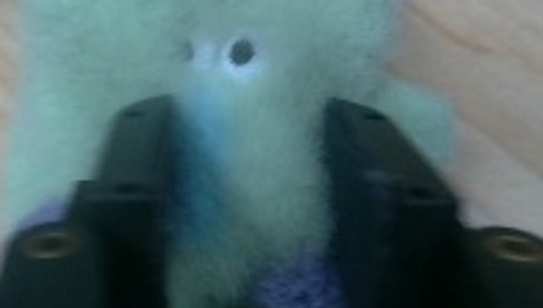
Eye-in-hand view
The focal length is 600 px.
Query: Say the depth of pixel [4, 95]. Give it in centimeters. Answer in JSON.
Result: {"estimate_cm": 11.9}
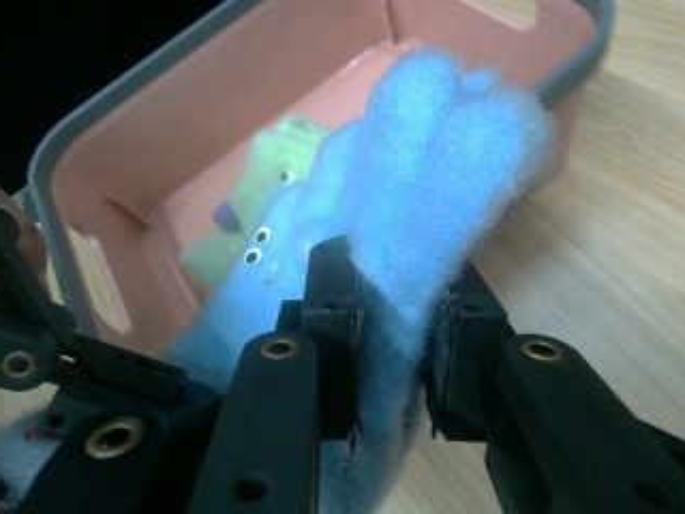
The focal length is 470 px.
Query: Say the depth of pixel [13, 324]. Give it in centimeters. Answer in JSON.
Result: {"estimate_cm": 7.9}
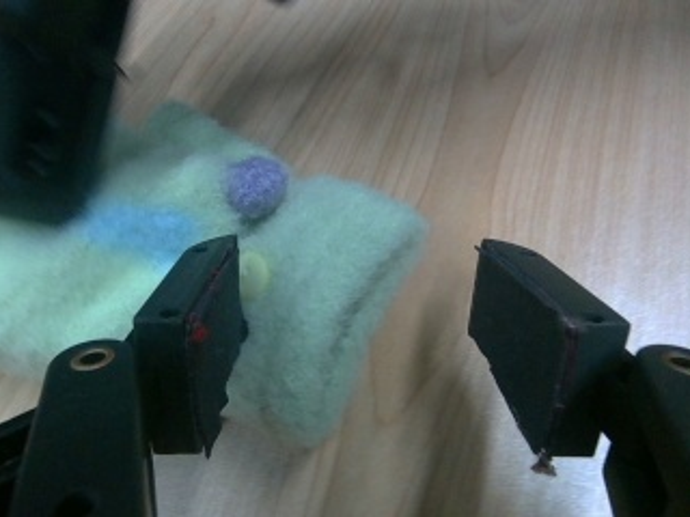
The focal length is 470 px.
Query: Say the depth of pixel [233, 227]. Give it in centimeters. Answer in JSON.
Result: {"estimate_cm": 12.8}
